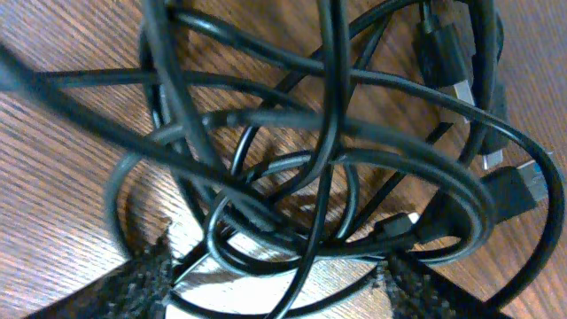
Calculate the distance from the spot at pixel x=168, y=257 to the spot at pixel x=182, y=141.
A: 4.3 cm B: 8.1 cm C: 2.3 cm
A
For my depth test, please say which of the spot at pixel x=182, y=141 and the spot at pixel x=199, y=296 is the farther object.
A: the spot at pixel x=199, y=296 B: the spot at pixel x=182, y=141
A
Tell me how far into the scene the spot at pixel x=367, y=286 sits, measured from the camera.
A: 3.4 cm B: 6.4 cm C: 22.0 cm D: 11.9 cm
D
